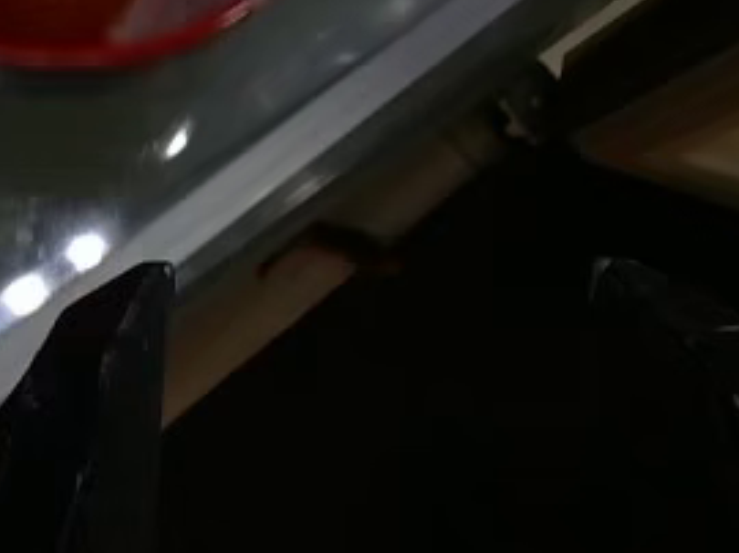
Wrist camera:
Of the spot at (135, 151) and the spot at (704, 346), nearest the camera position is the spot at (704, 346).
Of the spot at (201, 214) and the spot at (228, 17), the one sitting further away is the spot at (201, 214).
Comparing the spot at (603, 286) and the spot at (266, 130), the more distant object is the spot at (266, 130).
